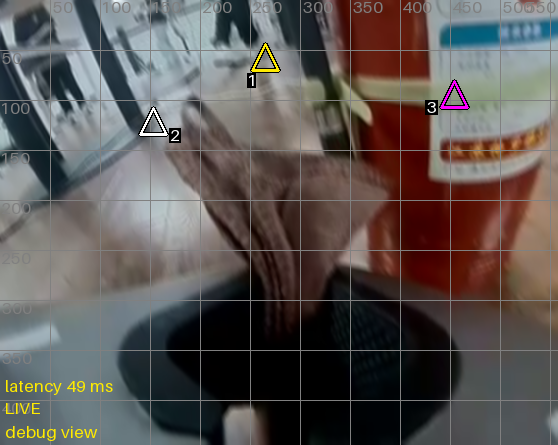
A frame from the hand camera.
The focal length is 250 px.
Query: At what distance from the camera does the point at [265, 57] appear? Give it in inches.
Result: 41.6 inches
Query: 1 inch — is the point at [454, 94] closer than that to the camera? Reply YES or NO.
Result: NO
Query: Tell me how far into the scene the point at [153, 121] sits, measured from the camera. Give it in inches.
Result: 29.0 inches
